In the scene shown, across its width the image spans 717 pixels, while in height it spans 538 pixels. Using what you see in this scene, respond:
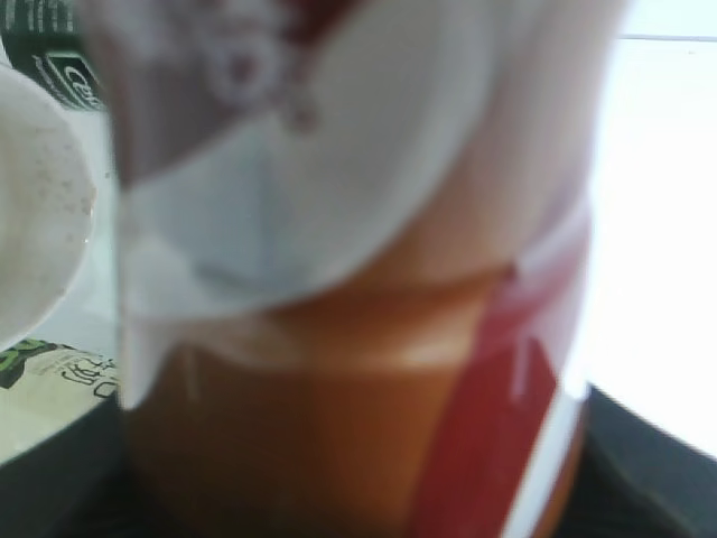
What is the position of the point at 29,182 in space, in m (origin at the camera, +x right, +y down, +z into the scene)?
(-0.101, -0.020, 0.168)

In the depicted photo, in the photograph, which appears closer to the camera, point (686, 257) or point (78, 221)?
point (78, 221)

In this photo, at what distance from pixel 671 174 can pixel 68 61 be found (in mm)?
332

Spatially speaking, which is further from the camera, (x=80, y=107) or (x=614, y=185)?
(x=614, y=185)

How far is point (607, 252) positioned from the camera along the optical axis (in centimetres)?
35.0

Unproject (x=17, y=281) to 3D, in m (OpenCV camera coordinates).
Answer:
(-0.100, 0.010, 0.162)

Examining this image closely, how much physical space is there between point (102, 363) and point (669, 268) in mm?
314

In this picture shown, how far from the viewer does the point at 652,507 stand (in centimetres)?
6.2

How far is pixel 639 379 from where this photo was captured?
1.084ft

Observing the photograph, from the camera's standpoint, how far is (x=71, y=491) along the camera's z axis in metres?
0.07

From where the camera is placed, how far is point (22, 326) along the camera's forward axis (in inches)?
5.95

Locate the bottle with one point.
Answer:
(359, 291)

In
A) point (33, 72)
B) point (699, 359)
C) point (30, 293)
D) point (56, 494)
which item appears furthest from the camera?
point (699, 359)

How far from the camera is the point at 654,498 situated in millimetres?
62

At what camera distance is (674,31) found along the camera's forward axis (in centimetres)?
33.9

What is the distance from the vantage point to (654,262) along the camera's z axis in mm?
341

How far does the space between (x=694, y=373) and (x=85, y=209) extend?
0.33 meters

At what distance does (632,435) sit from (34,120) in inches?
6.26
